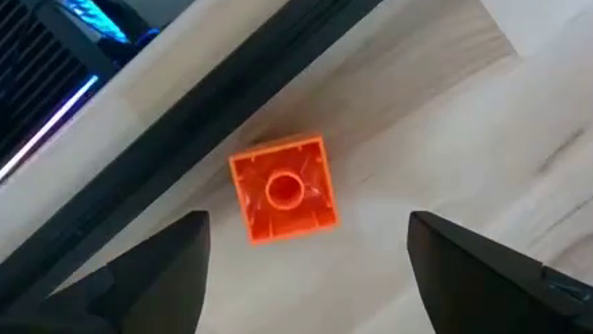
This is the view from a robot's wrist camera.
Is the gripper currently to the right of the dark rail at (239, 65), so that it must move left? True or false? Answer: true
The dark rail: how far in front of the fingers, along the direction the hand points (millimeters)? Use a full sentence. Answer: Moving straight along its axis, the tool tip reaches the level of the dark rail after 50 millimeters.
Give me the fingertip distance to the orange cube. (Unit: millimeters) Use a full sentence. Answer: Measured from the fingertips, the orange cube is 42 millimeters away.
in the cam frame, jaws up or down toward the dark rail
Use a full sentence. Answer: Pointing the TCP at the dark rail means moving it in the image up.
